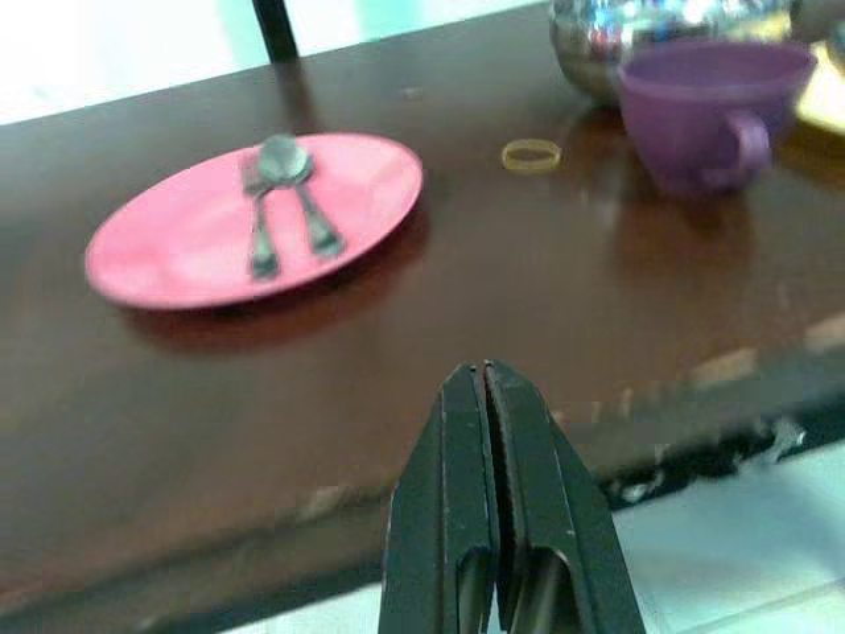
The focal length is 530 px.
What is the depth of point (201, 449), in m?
0.235
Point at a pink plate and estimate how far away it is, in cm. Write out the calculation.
Position in the image: (172, 250)
Edge pixels: (86, 258), (420, 187)
Apparent span = √((420 - 86)² + (258 - 187)²) = 341 px
True span ≈ 22.4 cm
Distance = focal length × true span / apparent span = 530 × 22.4 / 341 = 34.8 cm
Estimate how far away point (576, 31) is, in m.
0.422
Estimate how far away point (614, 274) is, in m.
0.288
